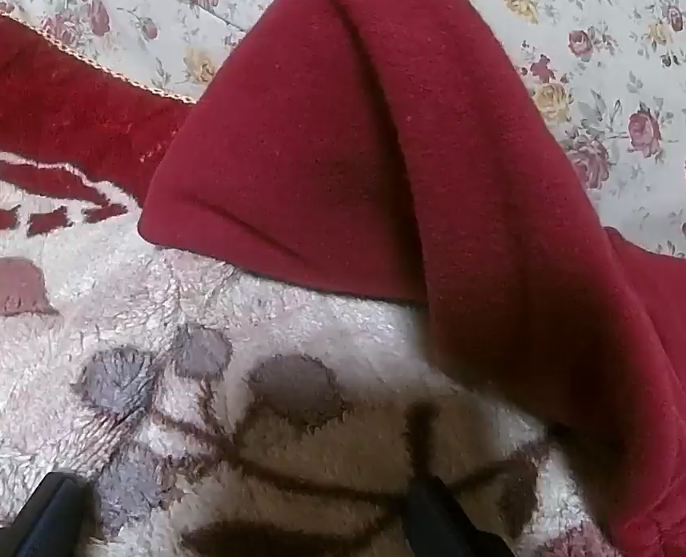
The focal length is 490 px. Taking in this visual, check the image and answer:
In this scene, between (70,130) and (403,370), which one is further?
(70,130)

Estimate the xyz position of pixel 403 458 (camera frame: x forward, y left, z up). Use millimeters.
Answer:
(121, -17, -45)

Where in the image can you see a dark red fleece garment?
(408,142)

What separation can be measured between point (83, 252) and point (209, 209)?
66mm

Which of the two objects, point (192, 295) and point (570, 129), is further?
point (570, 129)

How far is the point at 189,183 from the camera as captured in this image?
0.15 m

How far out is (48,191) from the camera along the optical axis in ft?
0.72

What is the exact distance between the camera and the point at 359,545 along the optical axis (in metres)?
0.10

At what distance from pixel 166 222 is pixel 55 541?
11.2cm

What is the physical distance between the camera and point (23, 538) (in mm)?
67

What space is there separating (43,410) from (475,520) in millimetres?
116

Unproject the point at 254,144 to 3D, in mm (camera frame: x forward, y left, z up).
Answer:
(136, 24, 39)

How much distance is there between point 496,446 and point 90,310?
0.419 feet

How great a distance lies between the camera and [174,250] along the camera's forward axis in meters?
0.16

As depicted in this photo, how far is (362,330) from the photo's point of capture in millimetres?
157

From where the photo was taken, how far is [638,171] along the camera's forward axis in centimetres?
26.6

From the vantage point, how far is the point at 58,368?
120 mm

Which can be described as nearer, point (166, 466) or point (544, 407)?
point (166, 466)
